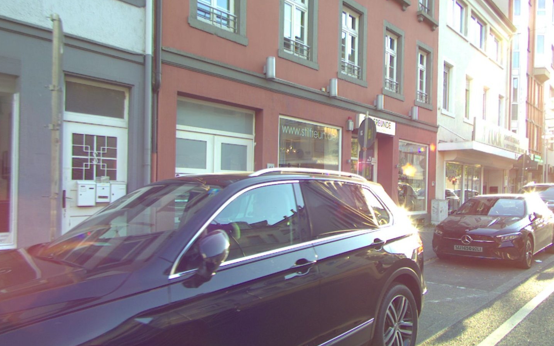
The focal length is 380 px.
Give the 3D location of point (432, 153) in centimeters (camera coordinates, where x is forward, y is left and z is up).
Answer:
(1484, -588, 72)

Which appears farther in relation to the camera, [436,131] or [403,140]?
[436,131]

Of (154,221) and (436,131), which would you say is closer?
(154,221)

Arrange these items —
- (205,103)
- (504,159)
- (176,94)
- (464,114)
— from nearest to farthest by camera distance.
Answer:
(176,94)
(205,103)
(464,114)
(504,159)

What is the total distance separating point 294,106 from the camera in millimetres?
9169

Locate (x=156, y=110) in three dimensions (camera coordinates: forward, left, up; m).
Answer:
(6.61, 2.10, 1.04)

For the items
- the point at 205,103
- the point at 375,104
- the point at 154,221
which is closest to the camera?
the point at 154,221

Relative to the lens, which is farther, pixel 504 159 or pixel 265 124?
pixel 504 159

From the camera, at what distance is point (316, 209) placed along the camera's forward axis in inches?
108

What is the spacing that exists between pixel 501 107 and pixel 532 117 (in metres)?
6.33

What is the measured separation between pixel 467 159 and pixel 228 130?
1210cm

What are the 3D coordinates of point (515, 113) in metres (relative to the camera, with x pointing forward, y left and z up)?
(22.21, -13.36, 3.20)

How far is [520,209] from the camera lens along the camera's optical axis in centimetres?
960

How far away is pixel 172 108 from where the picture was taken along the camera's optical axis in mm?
6817

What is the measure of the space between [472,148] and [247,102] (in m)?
11.5

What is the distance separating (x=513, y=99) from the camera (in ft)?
72.7

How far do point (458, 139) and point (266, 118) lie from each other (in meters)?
9.41

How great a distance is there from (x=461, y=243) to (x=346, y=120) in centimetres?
434

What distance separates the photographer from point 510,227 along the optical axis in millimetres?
7639

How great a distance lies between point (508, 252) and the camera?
24.5 ft

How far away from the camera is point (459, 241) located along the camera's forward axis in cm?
814

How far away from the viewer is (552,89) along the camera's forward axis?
98.0ft

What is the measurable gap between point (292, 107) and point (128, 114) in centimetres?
399
